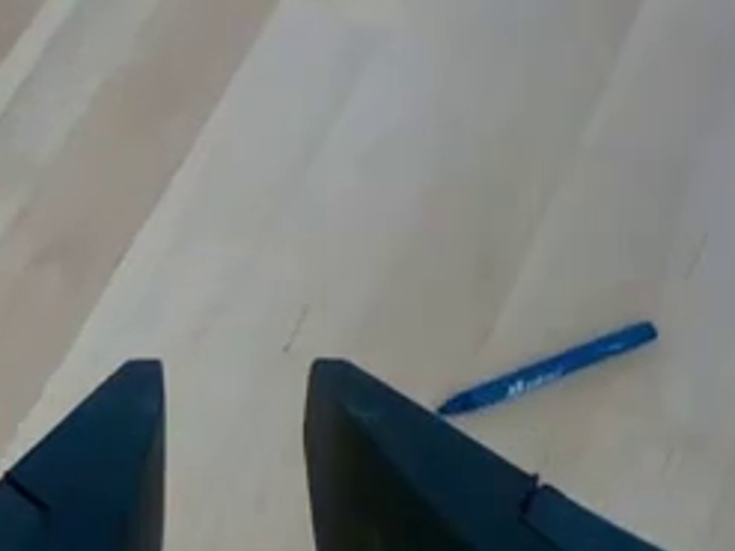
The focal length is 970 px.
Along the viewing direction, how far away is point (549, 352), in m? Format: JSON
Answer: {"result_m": 0.395}
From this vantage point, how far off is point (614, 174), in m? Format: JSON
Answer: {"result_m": 0.427}
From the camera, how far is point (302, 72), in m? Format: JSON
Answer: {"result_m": 0.423}
